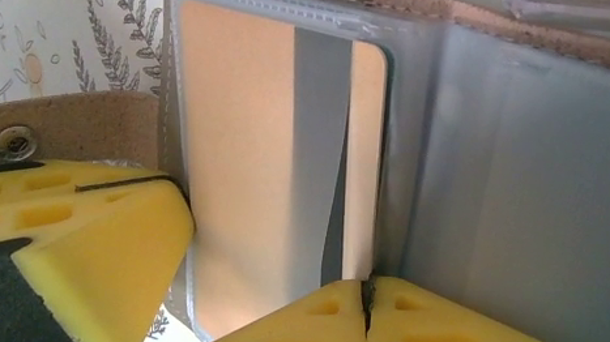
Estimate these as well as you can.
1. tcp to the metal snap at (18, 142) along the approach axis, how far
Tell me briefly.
Looks like 44 millimeters.
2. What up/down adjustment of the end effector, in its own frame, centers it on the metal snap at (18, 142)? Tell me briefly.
Go 10 millimeters up.
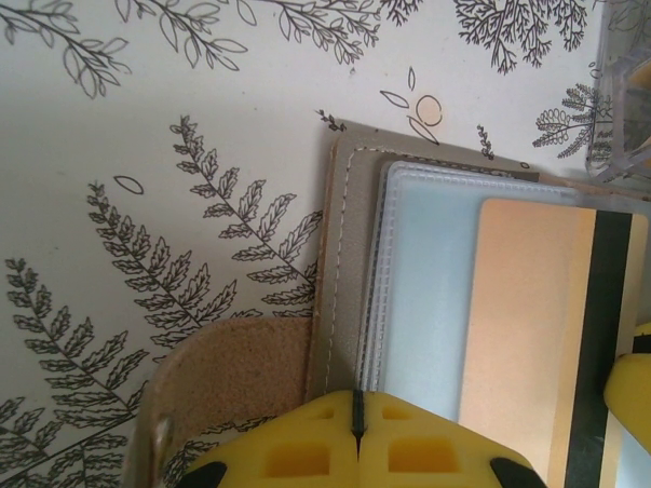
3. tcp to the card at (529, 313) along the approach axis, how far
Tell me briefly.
Looks like 20 millimeters.
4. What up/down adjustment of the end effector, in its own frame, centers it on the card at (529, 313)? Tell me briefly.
Go 14 millimeters up.
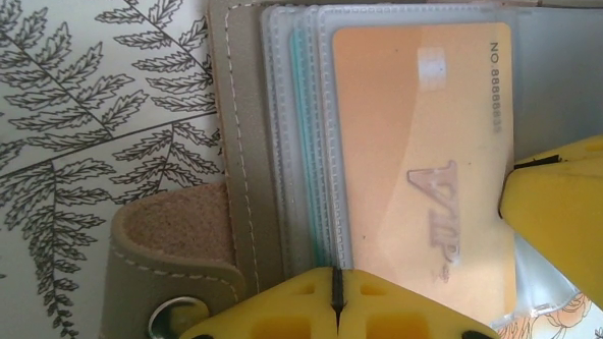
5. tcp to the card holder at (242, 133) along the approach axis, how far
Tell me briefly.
Looks like 10 millimeters.
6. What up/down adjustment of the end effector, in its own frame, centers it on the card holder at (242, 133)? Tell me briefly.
Go 36 millimeters up.
